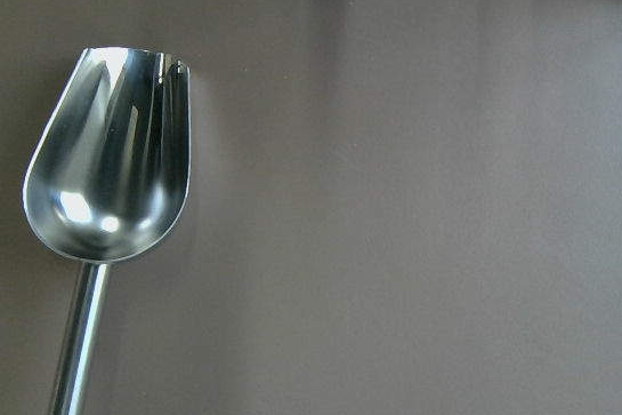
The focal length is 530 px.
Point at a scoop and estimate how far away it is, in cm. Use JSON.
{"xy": [110, 192], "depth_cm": 34.9}
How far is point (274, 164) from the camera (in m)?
0.373
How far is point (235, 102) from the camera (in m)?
0.372
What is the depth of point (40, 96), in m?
0.363
